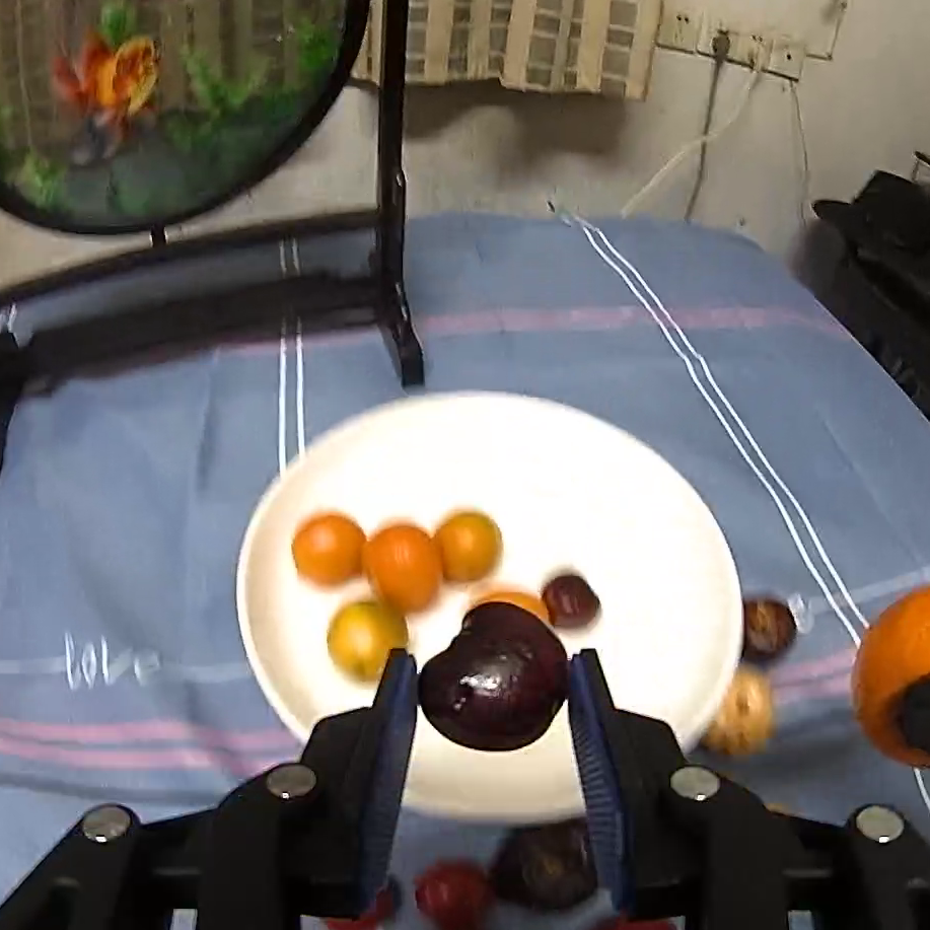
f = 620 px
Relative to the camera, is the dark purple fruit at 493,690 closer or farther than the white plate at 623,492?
closer
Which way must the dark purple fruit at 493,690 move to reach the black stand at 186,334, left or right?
left
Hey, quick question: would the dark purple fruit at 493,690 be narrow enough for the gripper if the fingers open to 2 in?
yes
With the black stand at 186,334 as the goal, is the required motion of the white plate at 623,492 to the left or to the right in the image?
left
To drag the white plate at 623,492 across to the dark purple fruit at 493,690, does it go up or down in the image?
down
